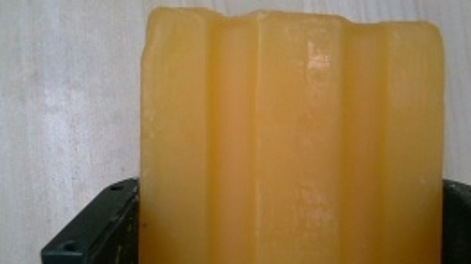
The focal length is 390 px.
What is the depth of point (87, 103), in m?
0.173
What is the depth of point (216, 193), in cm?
8.4
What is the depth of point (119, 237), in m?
0.075
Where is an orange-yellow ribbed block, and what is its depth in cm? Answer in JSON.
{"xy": [292, 97], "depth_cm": 8.2}
